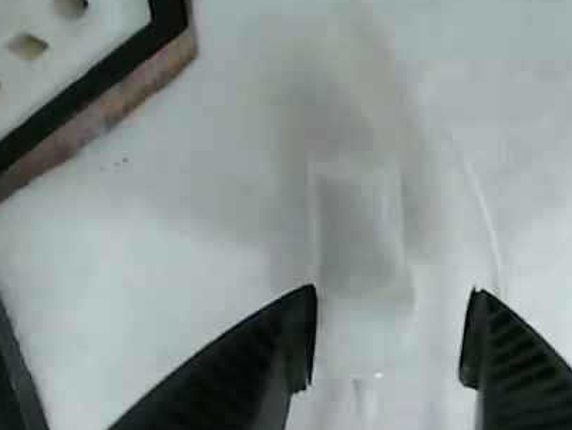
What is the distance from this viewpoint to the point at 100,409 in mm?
164

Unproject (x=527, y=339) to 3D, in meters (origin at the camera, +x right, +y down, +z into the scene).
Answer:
(0.043, 0.022, 0.111)

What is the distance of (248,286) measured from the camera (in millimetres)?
151

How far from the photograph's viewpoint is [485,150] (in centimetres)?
13.2

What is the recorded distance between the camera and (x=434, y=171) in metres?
0.136

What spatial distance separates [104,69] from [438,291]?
0.084 m

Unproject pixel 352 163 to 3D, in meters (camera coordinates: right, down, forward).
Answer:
(0.014, -0.011, 0.138)

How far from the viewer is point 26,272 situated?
0.505 feet

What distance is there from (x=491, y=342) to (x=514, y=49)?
5.8 cm

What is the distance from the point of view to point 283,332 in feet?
0.400

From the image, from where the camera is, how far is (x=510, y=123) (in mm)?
130

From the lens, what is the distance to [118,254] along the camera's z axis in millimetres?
151

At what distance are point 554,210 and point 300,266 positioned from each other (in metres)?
0.058

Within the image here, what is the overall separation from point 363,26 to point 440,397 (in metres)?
0.087

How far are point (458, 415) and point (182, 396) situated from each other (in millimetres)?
78

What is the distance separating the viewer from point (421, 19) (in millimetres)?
126

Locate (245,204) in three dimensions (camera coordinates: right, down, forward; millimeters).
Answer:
(-9, -2, 145)

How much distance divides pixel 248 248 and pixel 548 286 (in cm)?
6.9
